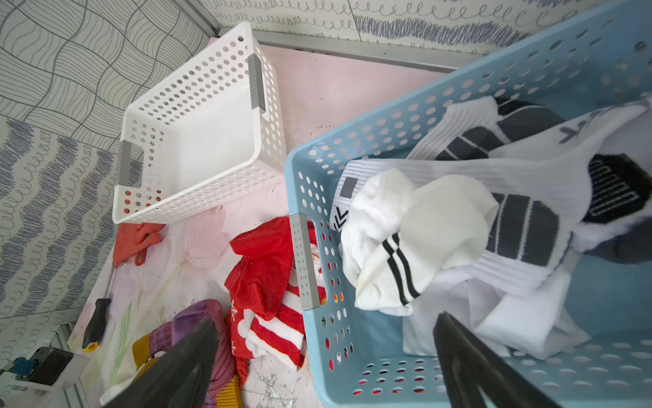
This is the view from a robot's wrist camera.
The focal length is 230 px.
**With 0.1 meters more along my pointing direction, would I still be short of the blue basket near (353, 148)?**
Yes.

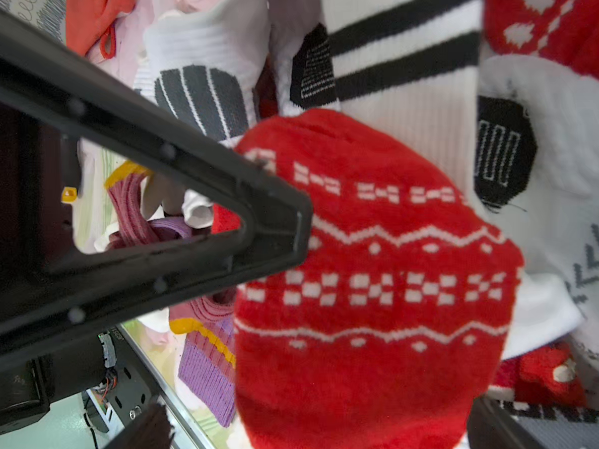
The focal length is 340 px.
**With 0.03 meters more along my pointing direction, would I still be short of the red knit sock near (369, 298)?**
No.

